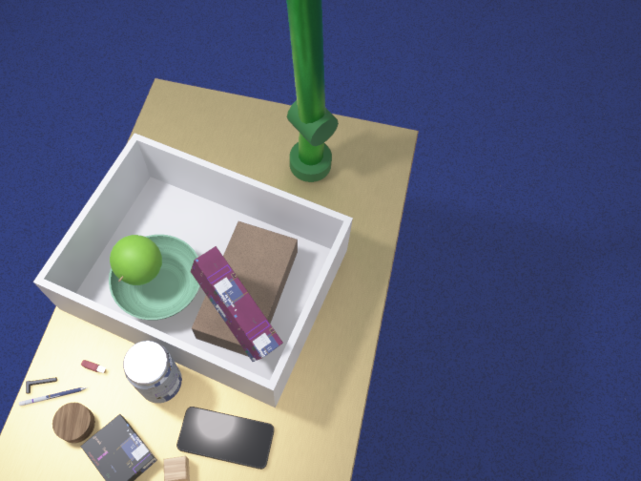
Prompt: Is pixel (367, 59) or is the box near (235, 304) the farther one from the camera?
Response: pixel (367, 59)

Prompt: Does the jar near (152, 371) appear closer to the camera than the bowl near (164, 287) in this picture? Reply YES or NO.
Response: YES

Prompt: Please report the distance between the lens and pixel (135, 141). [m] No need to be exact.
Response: 1.07 m

